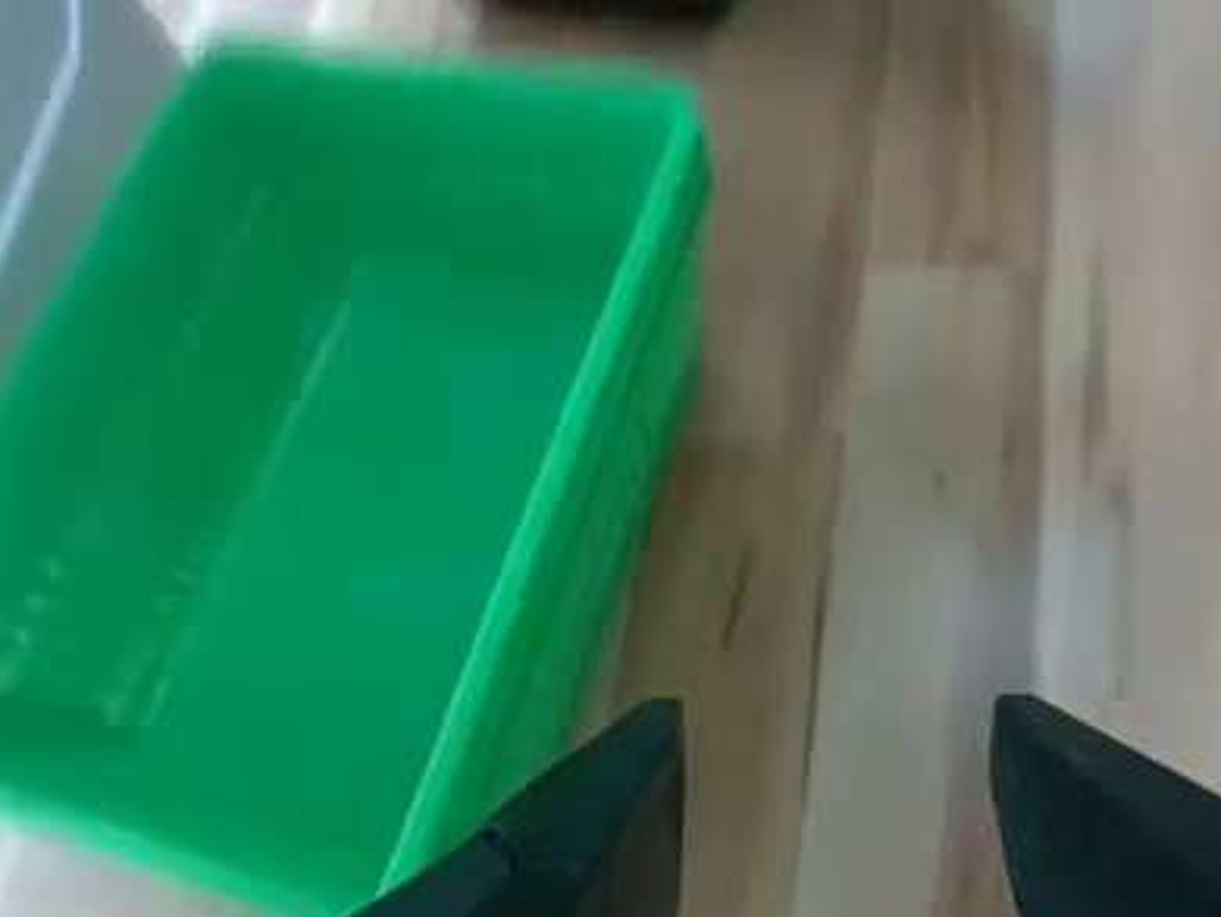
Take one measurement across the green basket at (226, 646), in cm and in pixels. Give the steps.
Actual span ≈ 16.0 cm
Edges: (146, 862), (433, 70)
Apparent span = √((433 − 146)² + (862 − 70)²) = 842 px
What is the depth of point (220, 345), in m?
0.232
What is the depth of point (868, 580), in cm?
22.5
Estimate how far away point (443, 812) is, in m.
0.147
